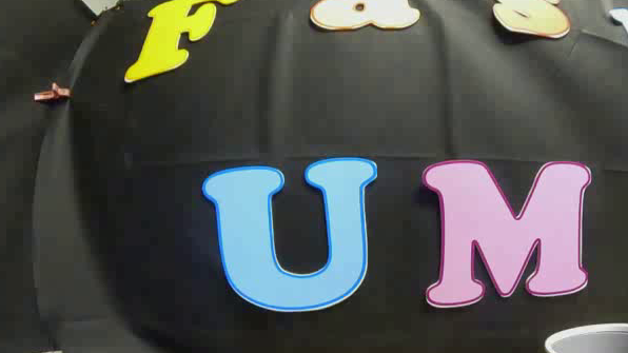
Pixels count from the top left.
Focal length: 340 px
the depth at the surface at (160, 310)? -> About 32.3in from the camera.
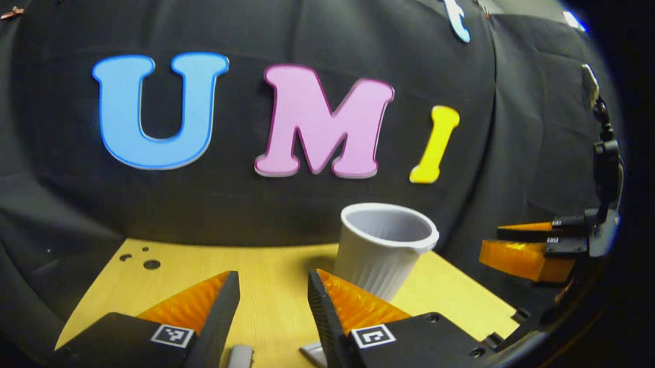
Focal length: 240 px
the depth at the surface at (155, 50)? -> About 10.3in from the camera.
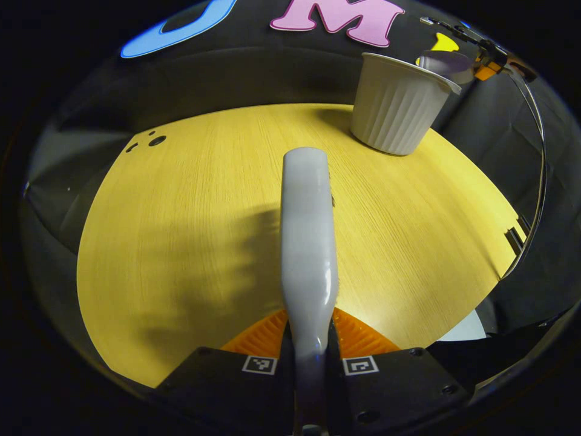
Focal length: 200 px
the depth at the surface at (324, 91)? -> About 19.1in from the camera.
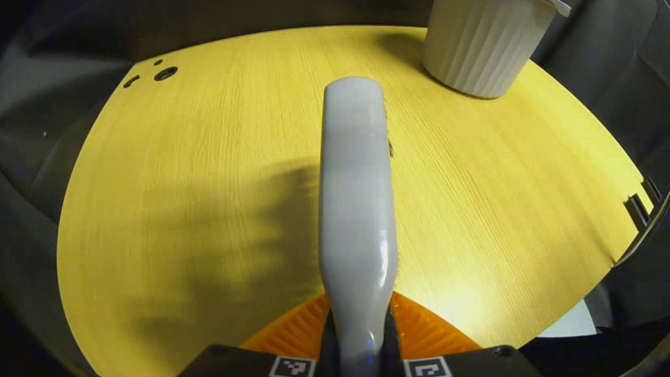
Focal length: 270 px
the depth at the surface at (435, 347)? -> About 3.2in from the camera.
